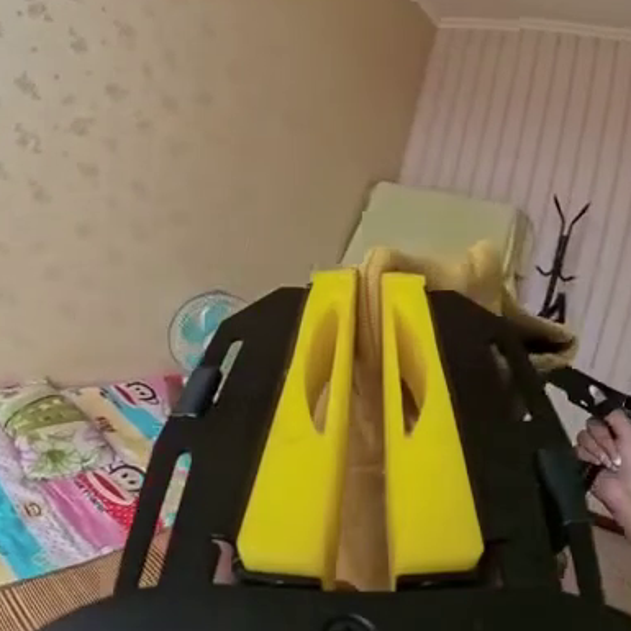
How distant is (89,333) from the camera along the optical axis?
1.803 m

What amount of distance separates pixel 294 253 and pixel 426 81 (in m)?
1.750

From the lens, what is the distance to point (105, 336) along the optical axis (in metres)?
1.880

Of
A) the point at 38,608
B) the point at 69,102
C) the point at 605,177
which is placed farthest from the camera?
the point at 605,177

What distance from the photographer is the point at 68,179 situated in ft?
4.967

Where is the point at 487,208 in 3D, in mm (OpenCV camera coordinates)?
(1065, -658, 2685)

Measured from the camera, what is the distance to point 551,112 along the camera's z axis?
2.658 metres

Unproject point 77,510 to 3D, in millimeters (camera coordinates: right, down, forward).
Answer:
(-712, 579, 1223)

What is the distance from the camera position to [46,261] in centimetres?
155.6

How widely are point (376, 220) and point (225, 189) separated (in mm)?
1217

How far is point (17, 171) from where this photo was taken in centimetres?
135.0

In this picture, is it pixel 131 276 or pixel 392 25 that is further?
pixel 392 25

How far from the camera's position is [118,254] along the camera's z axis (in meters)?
1.801

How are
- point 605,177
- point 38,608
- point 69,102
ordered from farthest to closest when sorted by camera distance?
point 605,177 → point 69,102 → point 38,608

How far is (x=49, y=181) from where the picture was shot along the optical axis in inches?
57.52

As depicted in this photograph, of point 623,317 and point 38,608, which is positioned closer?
point 38,608

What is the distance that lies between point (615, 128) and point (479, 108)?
0.969 m

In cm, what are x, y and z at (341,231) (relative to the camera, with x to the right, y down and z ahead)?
(16.7, -54.3, 297.2)

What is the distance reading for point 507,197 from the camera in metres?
2.869

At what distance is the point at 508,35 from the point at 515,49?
0.133 meters

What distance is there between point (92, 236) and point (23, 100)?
0.576 m

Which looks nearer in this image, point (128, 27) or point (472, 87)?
point (128, 27)

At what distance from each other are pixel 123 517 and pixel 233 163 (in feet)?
5.148
